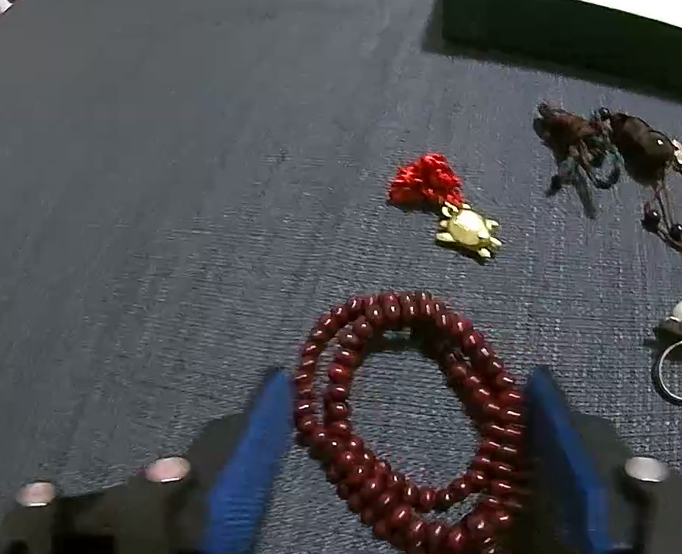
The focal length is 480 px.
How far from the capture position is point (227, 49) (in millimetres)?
219

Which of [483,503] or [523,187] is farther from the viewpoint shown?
[523,187]

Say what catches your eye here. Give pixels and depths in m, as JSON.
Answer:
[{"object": "small gold turtle charm", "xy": [469, 229], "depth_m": 0.141}]

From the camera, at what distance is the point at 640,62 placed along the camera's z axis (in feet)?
0.559

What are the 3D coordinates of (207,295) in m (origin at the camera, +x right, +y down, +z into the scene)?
(-0.042, 0.006, 0.145)

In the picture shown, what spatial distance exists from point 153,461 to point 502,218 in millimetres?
130

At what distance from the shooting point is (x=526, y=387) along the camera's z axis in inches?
4.27

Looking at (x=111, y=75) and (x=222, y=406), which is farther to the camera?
(x=111, y=75)

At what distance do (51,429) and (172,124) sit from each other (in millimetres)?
132

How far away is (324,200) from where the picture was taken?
15.9 cm

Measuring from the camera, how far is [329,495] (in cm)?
11.1

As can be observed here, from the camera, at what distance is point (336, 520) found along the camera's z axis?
10.7cm

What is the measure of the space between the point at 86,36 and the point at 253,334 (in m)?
0.263

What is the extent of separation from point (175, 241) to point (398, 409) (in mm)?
93

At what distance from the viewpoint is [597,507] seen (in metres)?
0.062

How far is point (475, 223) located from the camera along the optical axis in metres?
0.141

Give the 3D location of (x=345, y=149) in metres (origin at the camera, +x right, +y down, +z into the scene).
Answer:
(0.001, -0.047, 0.171)

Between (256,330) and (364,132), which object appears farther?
(364,132)
